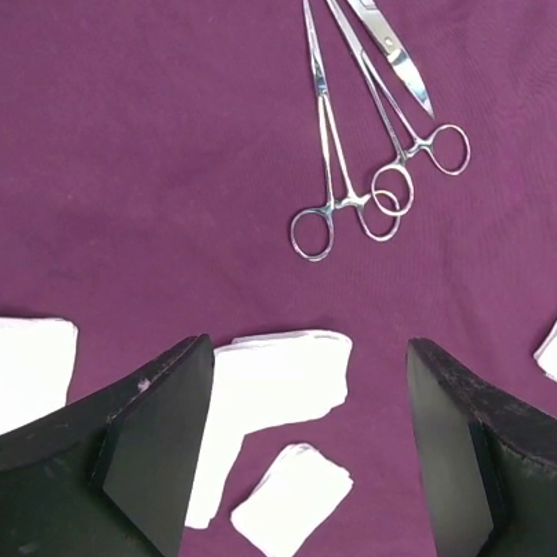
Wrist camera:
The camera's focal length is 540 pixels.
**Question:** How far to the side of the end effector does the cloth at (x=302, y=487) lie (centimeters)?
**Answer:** left: 1.0 cm

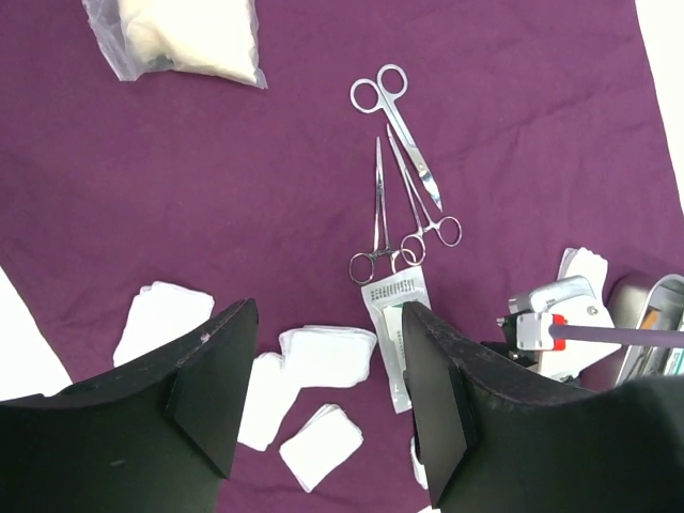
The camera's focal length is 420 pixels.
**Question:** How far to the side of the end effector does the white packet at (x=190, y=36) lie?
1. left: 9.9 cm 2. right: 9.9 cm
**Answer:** 1. left: 9.9 cm

